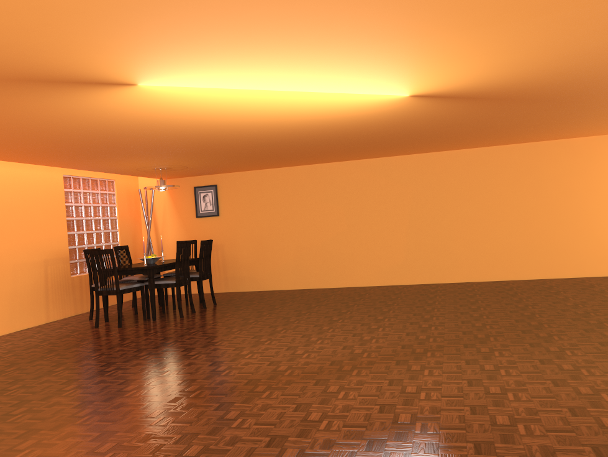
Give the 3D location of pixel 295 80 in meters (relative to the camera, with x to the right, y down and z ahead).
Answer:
(-0.05, -0.83, 3.08)

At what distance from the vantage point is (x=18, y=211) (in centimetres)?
595

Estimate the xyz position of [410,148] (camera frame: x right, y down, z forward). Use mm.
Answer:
(1268, -957, 6569)

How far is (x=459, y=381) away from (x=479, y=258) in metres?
4.35

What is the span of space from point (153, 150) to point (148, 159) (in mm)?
665

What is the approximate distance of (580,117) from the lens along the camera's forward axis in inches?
202

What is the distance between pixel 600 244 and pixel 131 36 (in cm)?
630

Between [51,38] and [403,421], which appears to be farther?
[403,421]

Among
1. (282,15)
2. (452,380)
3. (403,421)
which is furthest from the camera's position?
(452,380)

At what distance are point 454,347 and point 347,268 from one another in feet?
12.6

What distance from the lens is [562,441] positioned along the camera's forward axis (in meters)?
2.13

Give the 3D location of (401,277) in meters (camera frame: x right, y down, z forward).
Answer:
(1.30, 0.65, 7.33)

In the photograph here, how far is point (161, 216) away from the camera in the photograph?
27.0 feet

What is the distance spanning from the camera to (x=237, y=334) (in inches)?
188

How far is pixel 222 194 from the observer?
7.95 metres

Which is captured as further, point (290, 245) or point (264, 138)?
point (290, 245)

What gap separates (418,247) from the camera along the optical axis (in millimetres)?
7267

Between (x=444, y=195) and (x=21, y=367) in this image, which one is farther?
(x=444, y=195)

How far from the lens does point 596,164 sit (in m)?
6.69

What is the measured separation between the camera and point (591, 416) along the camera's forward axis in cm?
236

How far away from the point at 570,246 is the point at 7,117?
20.3 feet

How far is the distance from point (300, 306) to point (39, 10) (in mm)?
4551

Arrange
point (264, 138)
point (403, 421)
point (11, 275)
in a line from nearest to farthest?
point (403, 421) → point (264, 138) → point (11, 275)
